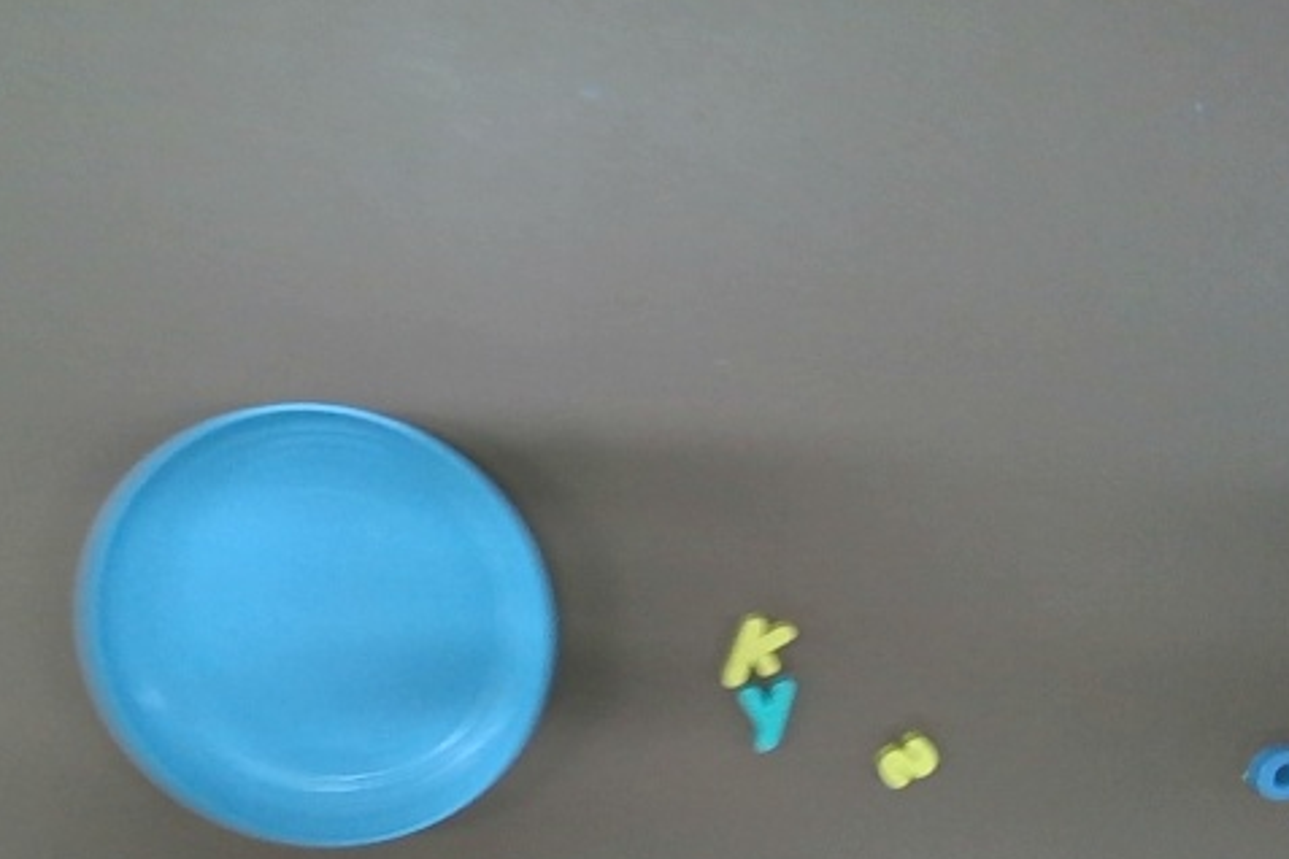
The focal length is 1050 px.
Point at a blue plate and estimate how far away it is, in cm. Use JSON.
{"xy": [320, 622], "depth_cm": 46.1}
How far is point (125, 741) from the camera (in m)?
0.452
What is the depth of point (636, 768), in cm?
48.3
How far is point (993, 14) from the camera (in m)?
0.393
